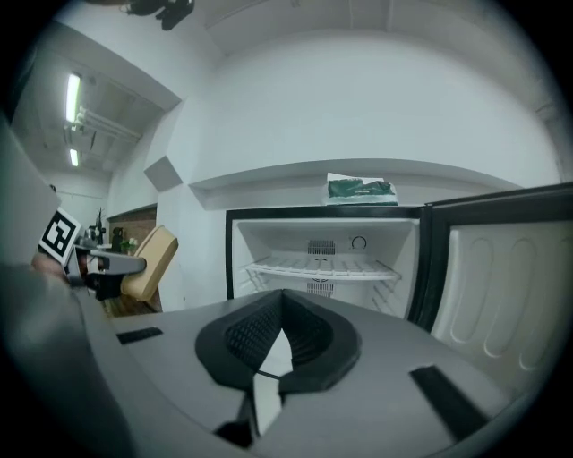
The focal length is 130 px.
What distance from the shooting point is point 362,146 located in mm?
448

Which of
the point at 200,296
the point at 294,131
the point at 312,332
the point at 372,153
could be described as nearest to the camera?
the point at 312,332

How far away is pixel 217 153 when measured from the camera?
0.659 metres

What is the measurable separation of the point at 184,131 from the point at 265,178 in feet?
2.179

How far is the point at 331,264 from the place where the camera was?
383 millimetres

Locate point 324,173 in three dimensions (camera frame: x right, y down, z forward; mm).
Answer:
(187, -252, 617)

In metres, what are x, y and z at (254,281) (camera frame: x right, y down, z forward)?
(-0.089, 0.158, 0.365)

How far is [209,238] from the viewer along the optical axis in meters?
0.860

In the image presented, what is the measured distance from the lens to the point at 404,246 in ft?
0.715

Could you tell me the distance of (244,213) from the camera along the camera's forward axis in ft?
0.940

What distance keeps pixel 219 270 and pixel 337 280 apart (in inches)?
29.17

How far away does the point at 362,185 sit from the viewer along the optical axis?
28.4cm

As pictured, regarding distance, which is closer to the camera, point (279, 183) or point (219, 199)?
point (279, 183)

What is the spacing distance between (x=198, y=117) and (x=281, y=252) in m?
1.123

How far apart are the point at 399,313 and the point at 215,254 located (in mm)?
952

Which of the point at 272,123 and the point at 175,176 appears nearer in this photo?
the point at 272,123

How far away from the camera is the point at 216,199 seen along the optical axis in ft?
2.783

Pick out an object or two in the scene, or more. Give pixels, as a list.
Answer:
- container (149, 260)
